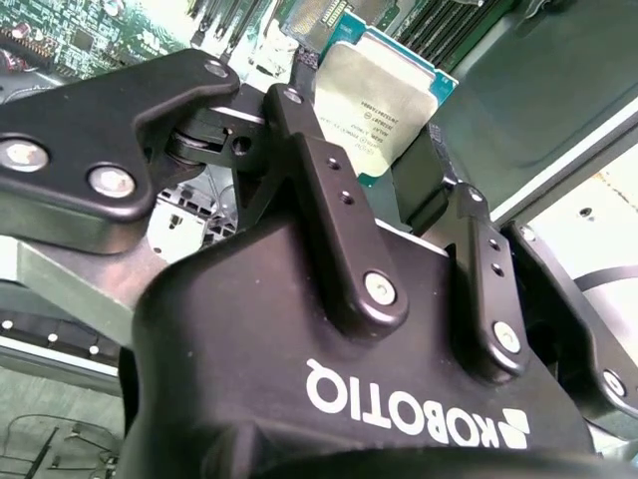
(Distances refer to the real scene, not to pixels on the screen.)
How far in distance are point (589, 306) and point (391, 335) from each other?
6.3 cm

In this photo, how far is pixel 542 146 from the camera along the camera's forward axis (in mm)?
190

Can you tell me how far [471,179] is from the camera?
0.22 metres

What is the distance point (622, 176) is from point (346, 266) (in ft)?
1.43

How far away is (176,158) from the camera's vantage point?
0.315ft

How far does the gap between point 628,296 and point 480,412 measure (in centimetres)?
32.6

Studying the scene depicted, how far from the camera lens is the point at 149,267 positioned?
6.5 cm

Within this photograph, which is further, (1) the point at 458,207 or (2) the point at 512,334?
(1) the point at 458,207

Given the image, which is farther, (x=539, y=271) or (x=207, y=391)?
(x=539, y=271)

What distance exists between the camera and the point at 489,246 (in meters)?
0.09

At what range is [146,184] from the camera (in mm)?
63

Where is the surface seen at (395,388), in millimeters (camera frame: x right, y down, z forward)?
(12, 22, 59)

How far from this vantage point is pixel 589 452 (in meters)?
0.07

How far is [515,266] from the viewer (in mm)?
107

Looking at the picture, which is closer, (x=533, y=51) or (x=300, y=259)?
(x=300, y=259)

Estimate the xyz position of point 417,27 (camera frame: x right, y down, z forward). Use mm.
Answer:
(67, -142, 265)

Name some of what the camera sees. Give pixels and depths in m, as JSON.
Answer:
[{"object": "cpu", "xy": [385, 91], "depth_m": 0.126}]

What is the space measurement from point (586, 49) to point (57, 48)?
325mm
